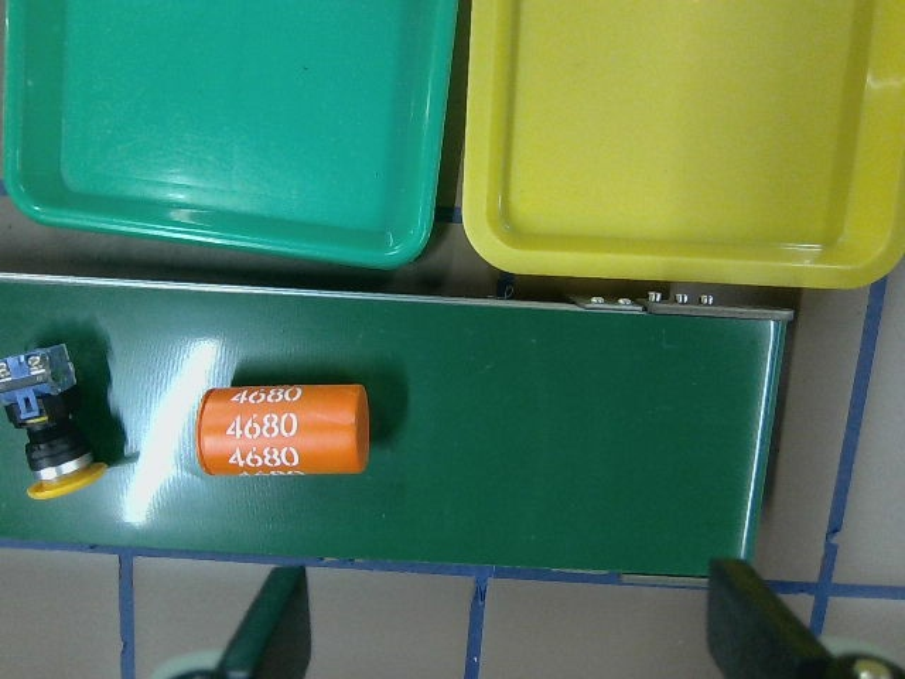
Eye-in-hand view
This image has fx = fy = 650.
When packing items in order from the camera's right side to its left side, would the gripper be packed before the orange cylinder at x=293, y=427?
yes
Could the gripper sweep through the whole right half of the photo and hit the orange cylinder at x=293, y=427?
no
If the image centre were the origin and the x-axis pointed right, would the yellow cap at x=74, y=481's x value be negative or positive?
negative
